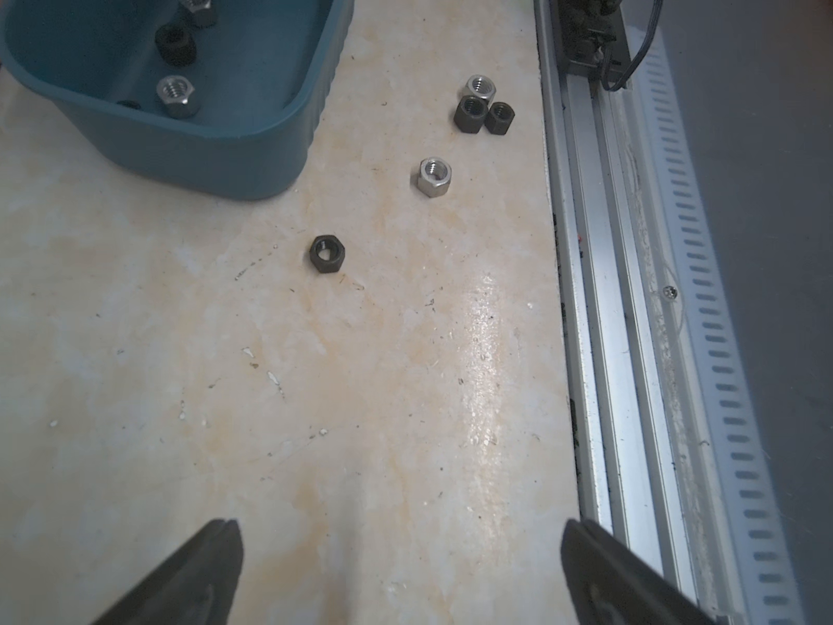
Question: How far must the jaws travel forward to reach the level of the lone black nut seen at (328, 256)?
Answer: 165 millimetres.

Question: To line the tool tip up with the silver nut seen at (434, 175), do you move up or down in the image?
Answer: Up.

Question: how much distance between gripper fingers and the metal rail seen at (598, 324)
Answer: 216 millimetres.

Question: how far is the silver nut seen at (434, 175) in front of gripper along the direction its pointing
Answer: 221 millimetres.

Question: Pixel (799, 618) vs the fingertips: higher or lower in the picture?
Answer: Lower.

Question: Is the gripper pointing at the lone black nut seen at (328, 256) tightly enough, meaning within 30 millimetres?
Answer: No.

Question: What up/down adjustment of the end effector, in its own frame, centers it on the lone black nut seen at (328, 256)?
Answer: Up by 24 millimetres.

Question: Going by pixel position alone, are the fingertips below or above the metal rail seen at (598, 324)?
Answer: Below.

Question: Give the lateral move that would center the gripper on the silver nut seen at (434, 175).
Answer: Right by 33 millimetres.

